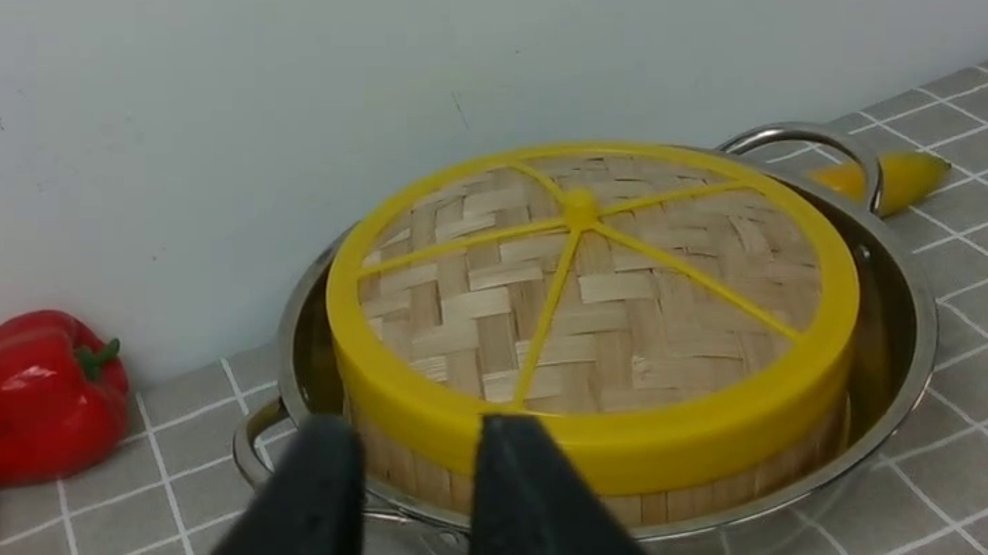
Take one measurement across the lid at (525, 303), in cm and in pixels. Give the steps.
Actual size ≈ 21.1 cm
Edges: (329, 276), (846, 348)
Size in the image = √((846 - 329)² + (348 - 276)²) = 522 px
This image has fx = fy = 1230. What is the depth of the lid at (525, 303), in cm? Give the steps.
Distance from the camera = focal length × actual size / size in the image = 1230 × 21.1 / 522 = 49.7 cm
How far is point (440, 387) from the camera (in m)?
0.461
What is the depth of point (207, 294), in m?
0.654
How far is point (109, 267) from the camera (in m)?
0.623
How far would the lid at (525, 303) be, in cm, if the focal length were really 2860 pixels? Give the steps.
Distance from the camera = focal length × actual size / size in the image = 2860 × 21.1 / 522 = 115.6 cm
